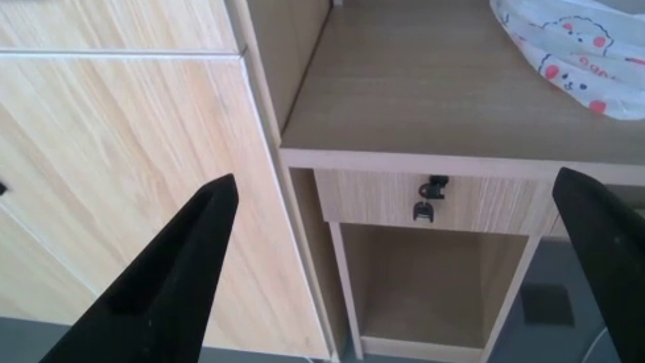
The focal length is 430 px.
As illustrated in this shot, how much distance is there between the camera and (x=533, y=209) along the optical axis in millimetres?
505

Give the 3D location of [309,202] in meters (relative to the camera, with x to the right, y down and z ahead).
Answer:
(-0.016, 0.031, 0.611)

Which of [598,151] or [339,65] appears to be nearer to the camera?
[598,151]

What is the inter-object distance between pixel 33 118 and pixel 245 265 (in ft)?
1.120

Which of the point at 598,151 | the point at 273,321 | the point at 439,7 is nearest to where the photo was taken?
the point at 598,151

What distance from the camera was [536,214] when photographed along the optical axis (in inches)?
20.06

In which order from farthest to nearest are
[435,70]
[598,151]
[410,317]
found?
[410,317], [435,70], [598,151]

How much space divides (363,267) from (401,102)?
1.507ft

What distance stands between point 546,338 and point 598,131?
73.0 centimetres

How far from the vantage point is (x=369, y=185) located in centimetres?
51.7

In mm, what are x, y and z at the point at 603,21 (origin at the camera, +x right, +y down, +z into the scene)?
(290, -165, 429)

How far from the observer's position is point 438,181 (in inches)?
19.09

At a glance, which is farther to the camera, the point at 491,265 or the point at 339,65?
the point at 491,265

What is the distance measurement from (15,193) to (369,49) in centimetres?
55.4

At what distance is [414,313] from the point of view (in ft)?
3.124

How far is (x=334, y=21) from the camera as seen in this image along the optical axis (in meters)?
0.656

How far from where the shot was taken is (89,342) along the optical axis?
0.081m

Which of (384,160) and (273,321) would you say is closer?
(384,160)

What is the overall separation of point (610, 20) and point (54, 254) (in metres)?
0.899

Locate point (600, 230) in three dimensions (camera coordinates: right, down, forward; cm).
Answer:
(7.1, 1.2, 10.4)

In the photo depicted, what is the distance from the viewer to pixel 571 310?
3.315 ft

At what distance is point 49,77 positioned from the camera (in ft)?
1.555

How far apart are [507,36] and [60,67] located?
53.7cm
